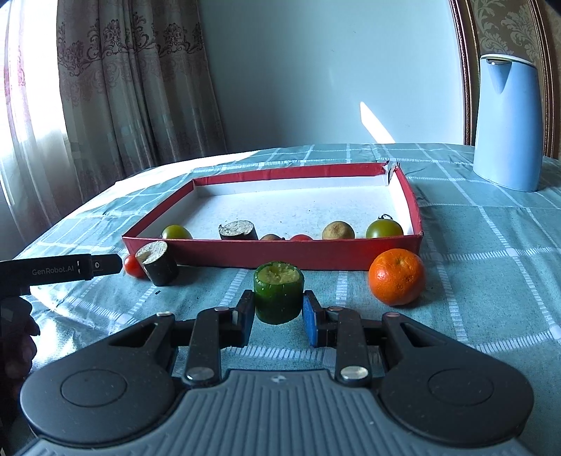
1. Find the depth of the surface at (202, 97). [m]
I'd say 1.219 m.
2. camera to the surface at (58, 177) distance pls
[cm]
It's roughly 71.0 cm from the lens.
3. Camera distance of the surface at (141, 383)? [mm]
I'd estimate 48 mm.
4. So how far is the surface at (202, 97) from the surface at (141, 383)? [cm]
Straight line: 144.5 cm.
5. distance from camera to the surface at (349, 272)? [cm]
The camera is 21.1 cm from the surface at (349, 272).
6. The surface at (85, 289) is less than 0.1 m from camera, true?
no
